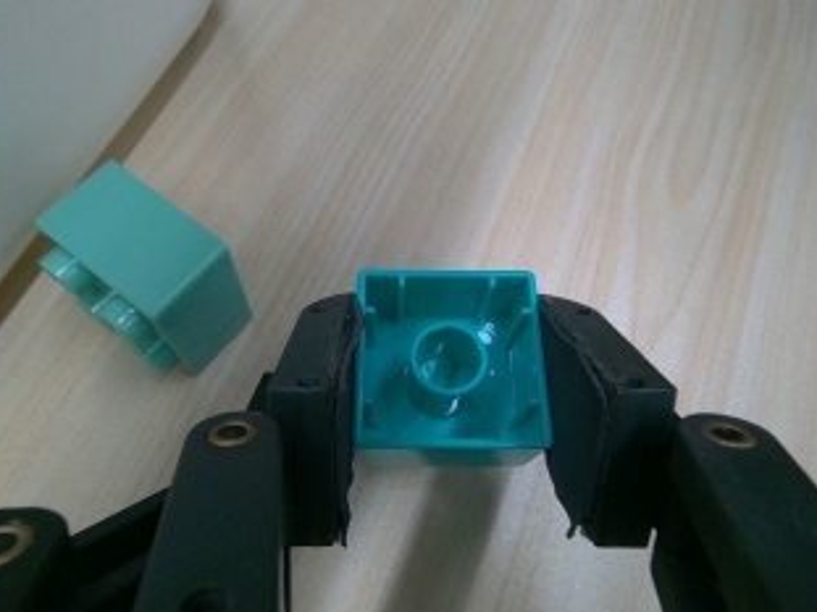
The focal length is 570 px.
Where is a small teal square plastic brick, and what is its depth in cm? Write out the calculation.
Position in the image: (140, 261)
Opposite edges: (64, 200), (229, 338)
Apparent size = √((229 − 64)² + (338 − 200)²) = 215 px
Actual size ≈ 4.1 cm
Distance = focal length × actual size / apparent size = 570 × 4.1 / 215 = 10.9 cm
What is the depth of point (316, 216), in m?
0.14
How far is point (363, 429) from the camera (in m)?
0.09
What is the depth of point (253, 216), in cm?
14.4
